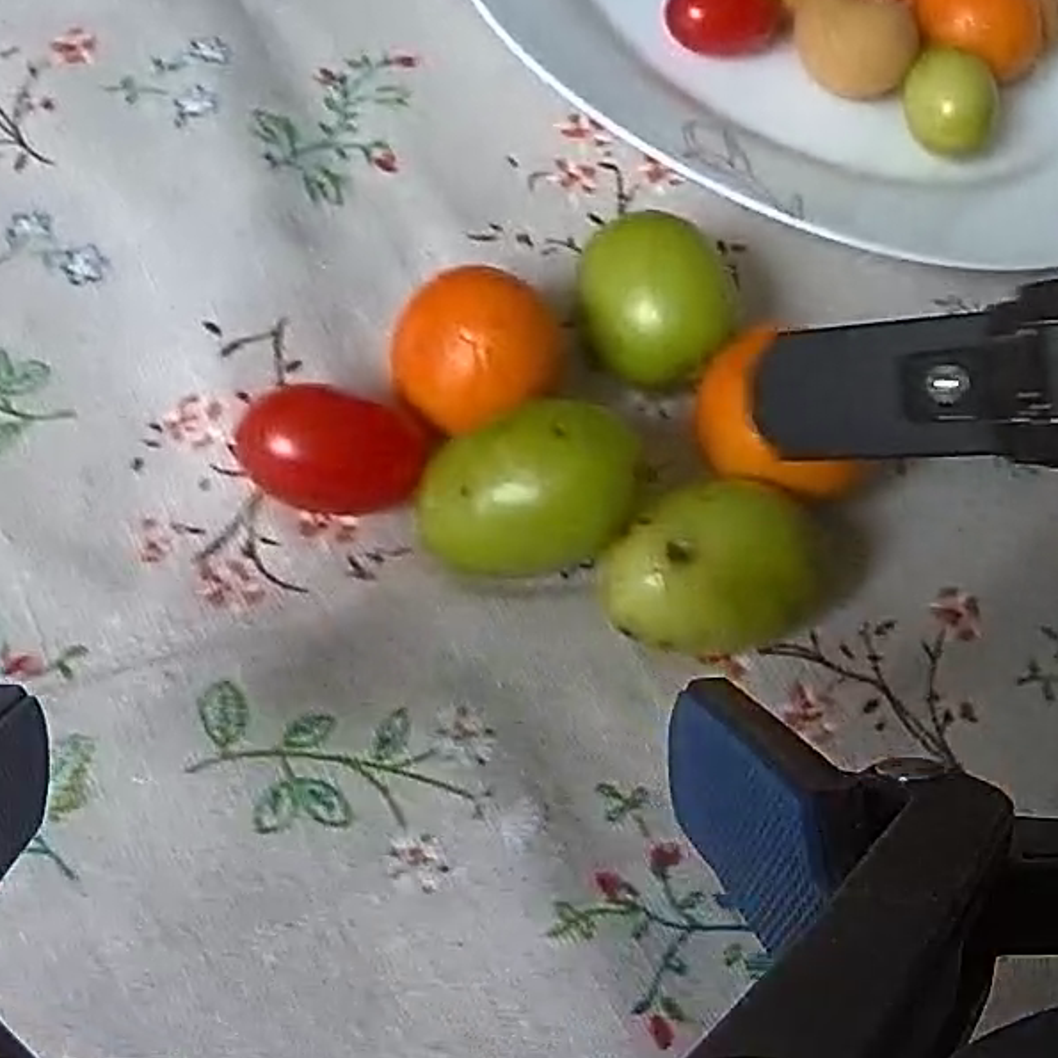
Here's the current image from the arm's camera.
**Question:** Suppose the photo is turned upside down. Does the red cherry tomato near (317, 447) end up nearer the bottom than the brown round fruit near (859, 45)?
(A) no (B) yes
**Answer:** (A) no

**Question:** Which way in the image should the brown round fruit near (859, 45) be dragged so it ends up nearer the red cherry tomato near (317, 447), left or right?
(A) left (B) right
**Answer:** (A) left

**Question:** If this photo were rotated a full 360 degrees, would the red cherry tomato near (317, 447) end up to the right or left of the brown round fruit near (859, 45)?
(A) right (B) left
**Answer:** (B) left

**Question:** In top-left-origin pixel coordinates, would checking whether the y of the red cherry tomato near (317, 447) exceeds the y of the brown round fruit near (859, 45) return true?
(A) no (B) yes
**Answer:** (B) yes

